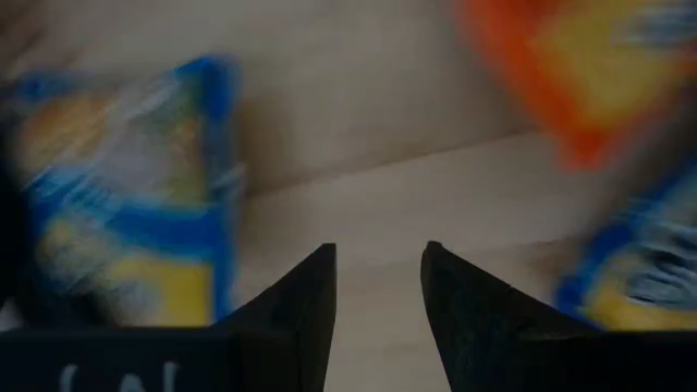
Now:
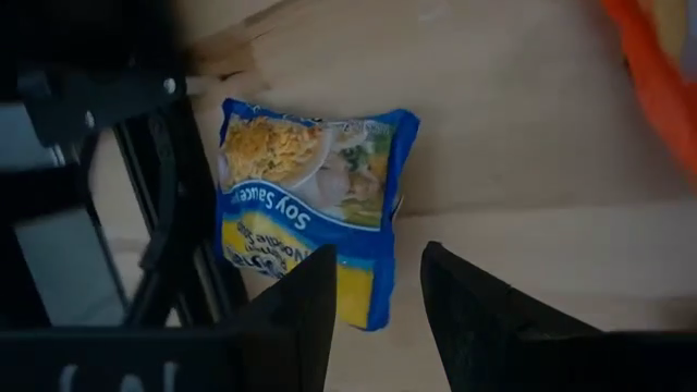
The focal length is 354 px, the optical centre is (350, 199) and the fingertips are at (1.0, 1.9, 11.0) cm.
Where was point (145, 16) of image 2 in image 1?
out of view
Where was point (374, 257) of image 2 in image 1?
[206, 248]
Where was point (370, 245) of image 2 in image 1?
[197, 234]
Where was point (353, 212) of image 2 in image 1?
[167, 197]
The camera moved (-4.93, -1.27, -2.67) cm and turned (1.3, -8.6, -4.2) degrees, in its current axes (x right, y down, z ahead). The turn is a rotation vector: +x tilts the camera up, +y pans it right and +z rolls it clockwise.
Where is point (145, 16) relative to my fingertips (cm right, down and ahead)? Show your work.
Match in image 1: out of view, so can't triangulate
Depth ≈ 23.7 cm
Right of the camera ≈ -14.0 cm
Down from the camera ≈ -12.4 cm
From the fingertips = (right, down, depth) − fingertips = (-14.0, -12.4, 23.7) − (1.0, 1.9, 11.0) = (-15.0, -14.3, 12.7) cm
Between the fingers? no
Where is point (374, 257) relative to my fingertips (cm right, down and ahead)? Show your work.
Match in image 1: (206, 248)
Lens distortion: small
Without the rotation = (206, 248) rotated by (-1.3, 8.6, 4.2) degrees = (261, 245)
Shift in x = 261 − 374 = -113 px
Pixels from centre = 261 − 350 = -89 px
Depth = (focal length × move right − pixels from centre × move ahead) / shift = (354 × (-4.93) − (-89) × (-2.67)) / (-113) = (-1745.22 − 237.63) / (-113) = -1982.85 / (-113) = 17.5 cm
Right of the camera = (x − centre x) × depth / focal length = (374 − 350) × 17.5 / 354 = 1.2 cm
Down from the camera = (y − centre y) × depth / focal length = (257 − 199) × 17.5 / 354 = 2.9 cm
From the fingertips = (right, down, depth) − fingertips = (1.2, 2.9, 17.5) − (1.0, 1.9, 11.0) = (0.2, 1.0, 6.5) cm
Between the fingers? no
